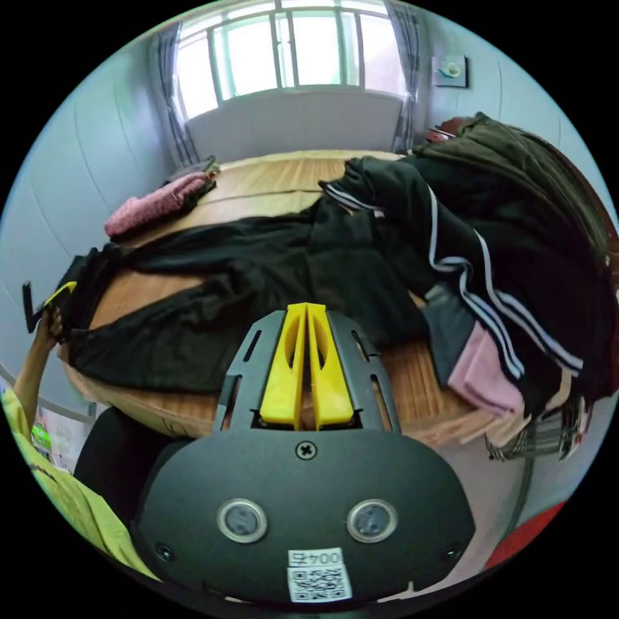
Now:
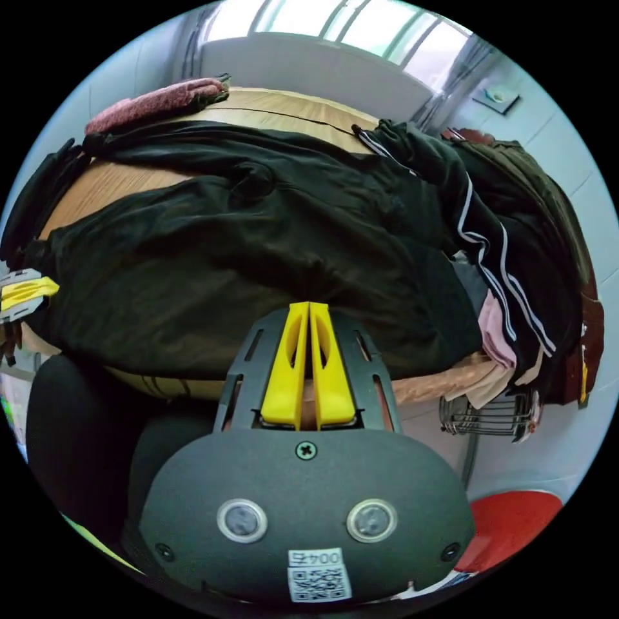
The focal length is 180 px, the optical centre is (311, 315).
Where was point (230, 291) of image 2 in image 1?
[202, 387]
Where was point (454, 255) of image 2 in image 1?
[428, 294]
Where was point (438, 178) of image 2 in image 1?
[403, 207]
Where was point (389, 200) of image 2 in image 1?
[332, 270]
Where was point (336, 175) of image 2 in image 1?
[281, 265]
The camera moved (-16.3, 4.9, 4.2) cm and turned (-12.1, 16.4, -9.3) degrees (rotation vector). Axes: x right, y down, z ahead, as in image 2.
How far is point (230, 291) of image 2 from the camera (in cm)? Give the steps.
Match in image 1: (202, 387)
Lens distortion: too large to triangulate
Depth by eye ≈ 14.2 cm
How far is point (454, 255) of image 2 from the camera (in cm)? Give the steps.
Match in image 1: (428, 294)
Lens distortion: too large to triangulate
Depth by eye ≈ 29.2 cm
